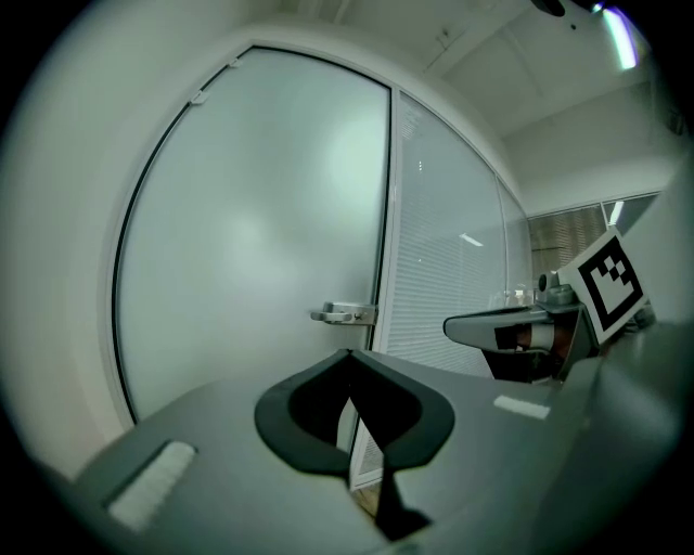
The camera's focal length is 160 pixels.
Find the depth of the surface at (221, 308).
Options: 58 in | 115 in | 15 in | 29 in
15 in
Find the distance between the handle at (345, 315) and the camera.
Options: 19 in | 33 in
19 in
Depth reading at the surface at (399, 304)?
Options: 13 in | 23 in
23 in
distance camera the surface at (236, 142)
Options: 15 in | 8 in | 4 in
15 in
